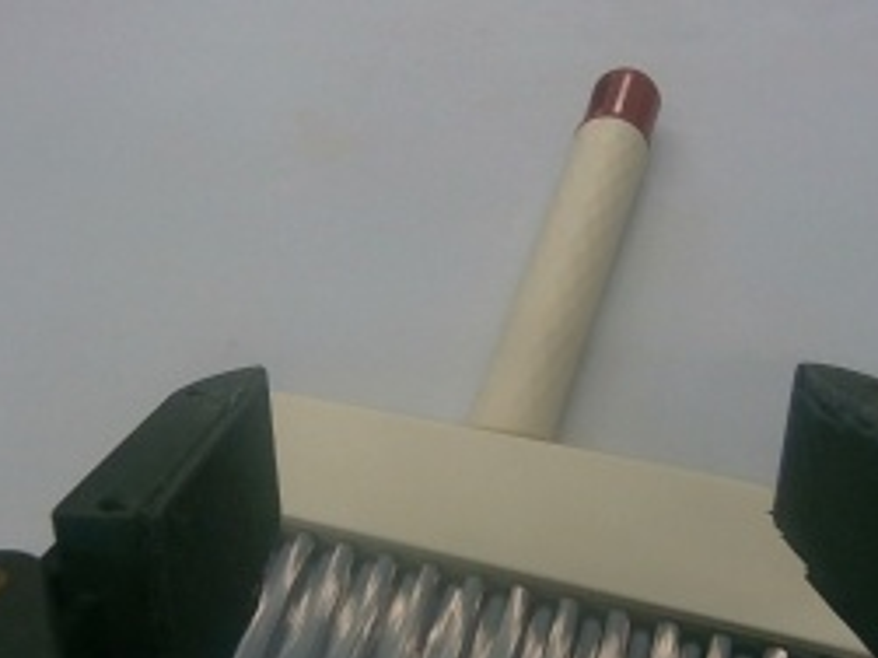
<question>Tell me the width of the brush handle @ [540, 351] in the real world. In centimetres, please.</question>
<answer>2.3 cm</answer>
